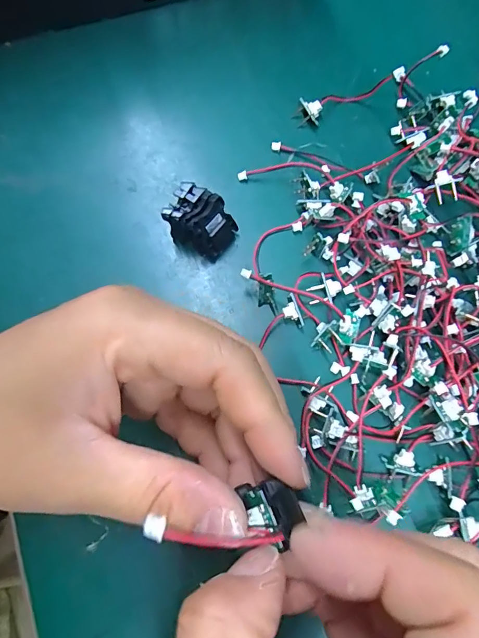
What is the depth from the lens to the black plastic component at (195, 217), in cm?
19.6
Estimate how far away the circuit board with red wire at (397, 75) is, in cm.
22.3
